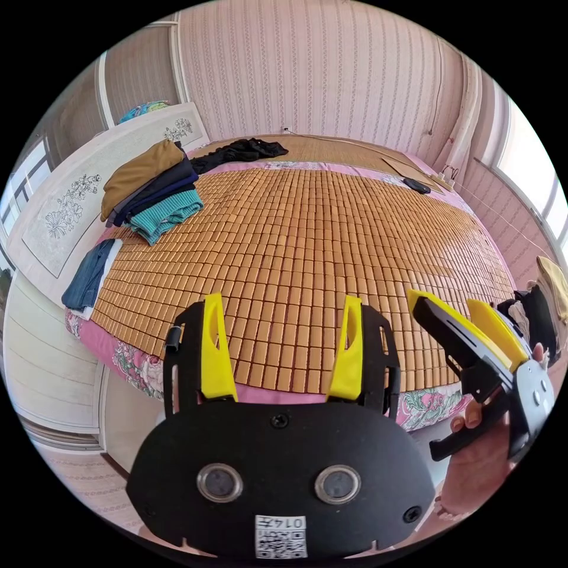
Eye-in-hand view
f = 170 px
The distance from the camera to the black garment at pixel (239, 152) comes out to 72.8cm.
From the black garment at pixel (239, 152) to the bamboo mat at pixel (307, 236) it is 77.1cm.
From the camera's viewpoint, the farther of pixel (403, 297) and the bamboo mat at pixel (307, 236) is the bamboo mat at pixel (307, 236).
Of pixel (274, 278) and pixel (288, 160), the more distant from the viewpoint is pixel (288, 160).
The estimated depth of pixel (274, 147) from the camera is 76.0cm.
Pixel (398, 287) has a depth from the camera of 32.3cm.
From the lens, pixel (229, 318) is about 30.5cm away.
